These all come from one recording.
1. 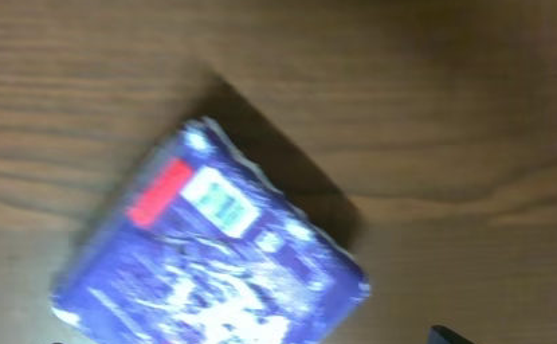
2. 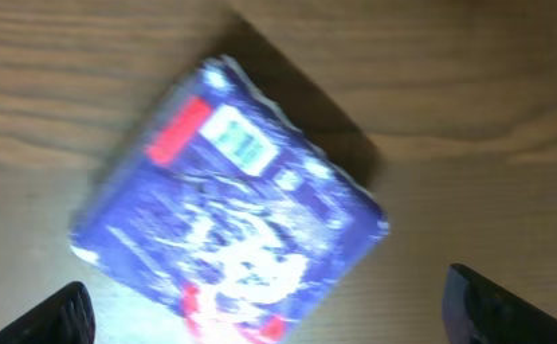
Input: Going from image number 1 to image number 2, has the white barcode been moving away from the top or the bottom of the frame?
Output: The bottom
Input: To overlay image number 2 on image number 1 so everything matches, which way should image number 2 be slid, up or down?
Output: Down
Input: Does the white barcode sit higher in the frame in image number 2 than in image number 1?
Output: Yes
